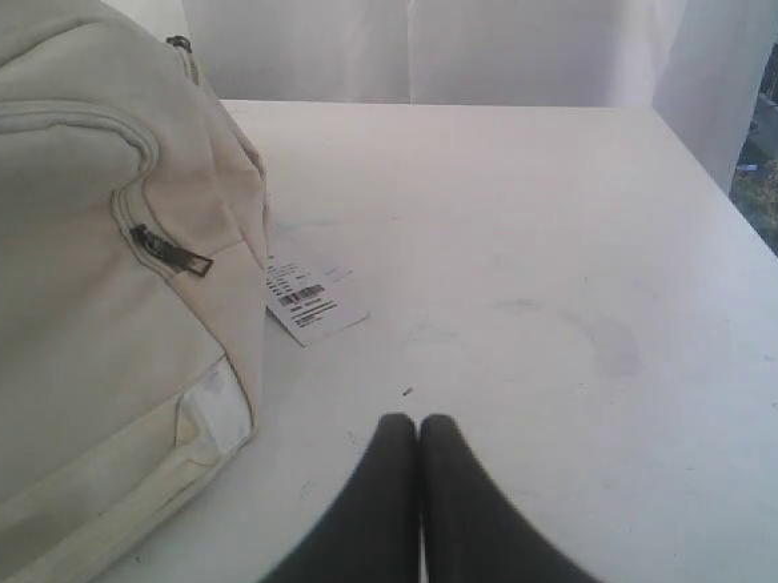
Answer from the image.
planar fingertip move to the bag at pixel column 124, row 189:
left 118mm, up 17mm
fingertips to the bag along approach axis:
177mm
